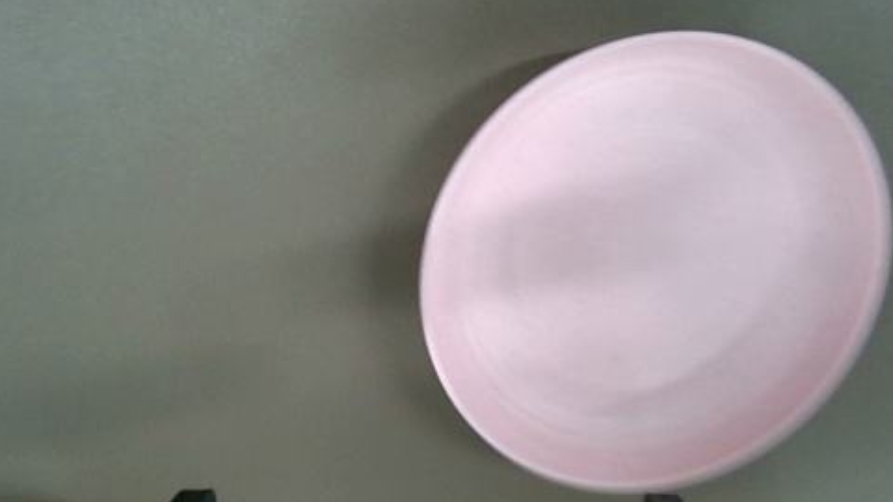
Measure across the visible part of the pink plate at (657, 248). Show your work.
Real span ≈ 19.9 cm
Edges: (423, 261), (888, 261)
Span in the image = 888 - 423 = 465 px
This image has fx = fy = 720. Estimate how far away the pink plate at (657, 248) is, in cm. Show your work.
Distance from the camera = focal length × real span / span in the image = 720 × 19.9 / 465 = 30.8 cm
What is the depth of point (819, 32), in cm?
29.9
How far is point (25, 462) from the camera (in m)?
0.316
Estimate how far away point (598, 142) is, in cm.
29.6
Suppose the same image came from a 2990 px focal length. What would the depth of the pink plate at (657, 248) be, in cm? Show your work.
Distance from the camera = focal length × real span / span in the image = 2990 × 19.9 / 465 = 128.0 cm
